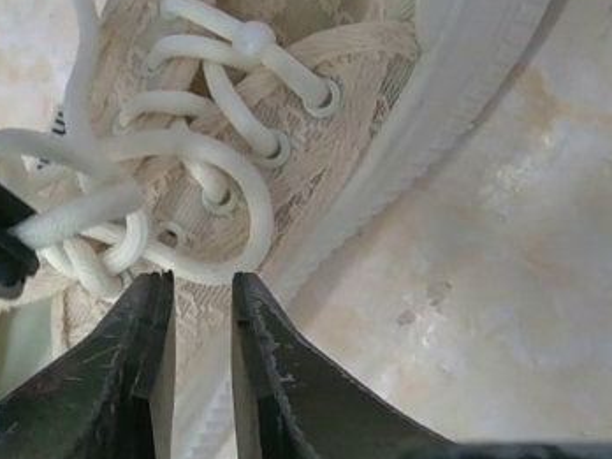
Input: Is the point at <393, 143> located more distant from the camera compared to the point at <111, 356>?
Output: yes
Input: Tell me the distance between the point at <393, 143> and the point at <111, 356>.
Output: 94 millimetres
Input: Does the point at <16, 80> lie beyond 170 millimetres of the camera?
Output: yes
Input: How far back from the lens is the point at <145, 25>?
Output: 187 millimetres
